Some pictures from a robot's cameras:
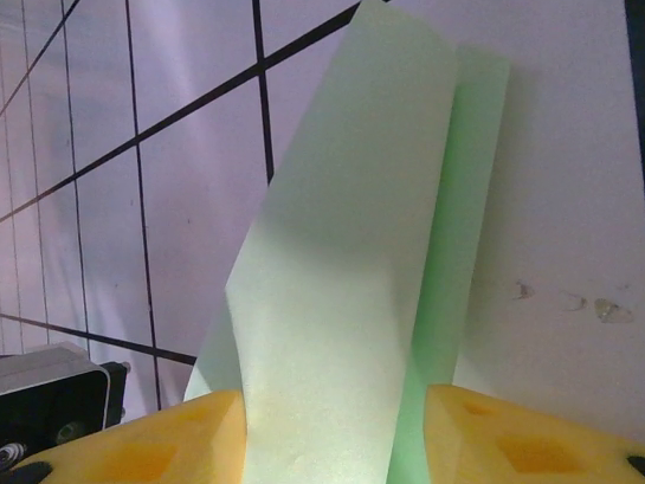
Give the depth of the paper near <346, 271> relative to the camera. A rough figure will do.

approx. 9 cm

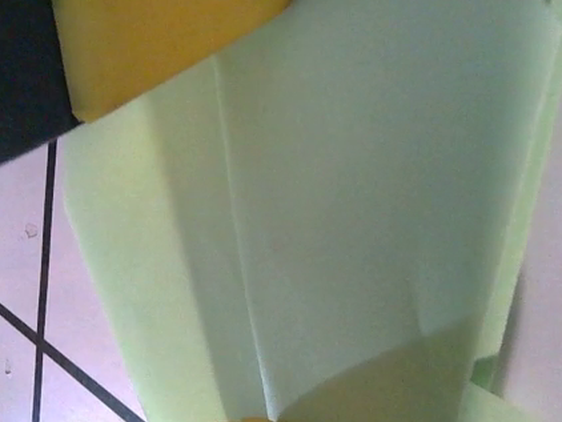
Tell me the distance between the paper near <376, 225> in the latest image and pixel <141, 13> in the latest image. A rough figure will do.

approx. 4 cm

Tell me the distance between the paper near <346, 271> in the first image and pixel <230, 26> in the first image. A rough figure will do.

approx. 11 cm

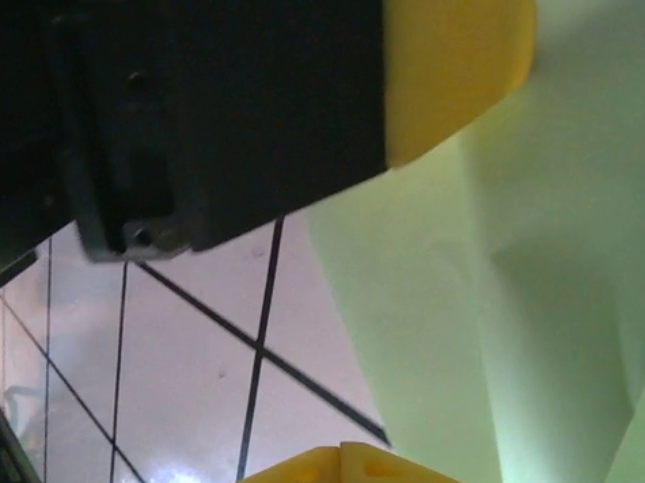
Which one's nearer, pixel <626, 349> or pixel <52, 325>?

pixel <626, 349>

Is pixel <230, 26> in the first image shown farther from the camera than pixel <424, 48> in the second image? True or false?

true

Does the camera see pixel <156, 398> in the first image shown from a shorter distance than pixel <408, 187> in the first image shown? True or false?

false

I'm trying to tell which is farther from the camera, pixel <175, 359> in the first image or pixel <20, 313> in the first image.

pixel <20, 313> in the first image

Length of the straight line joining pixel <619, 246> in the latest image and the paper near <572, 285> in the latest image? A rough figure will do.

approx. 1 cm

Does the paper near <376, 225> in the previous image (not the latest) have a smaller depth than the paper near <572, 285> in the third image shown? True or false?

true

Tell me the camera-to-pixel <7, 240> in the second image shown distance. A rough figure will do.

approx. 14 cm

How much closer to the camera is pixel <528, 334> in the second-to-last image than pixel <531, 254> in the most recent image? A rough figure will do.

4 cm

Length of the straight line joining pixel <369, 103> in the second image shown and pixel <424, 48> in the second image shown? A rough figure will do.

approx. 1 cm

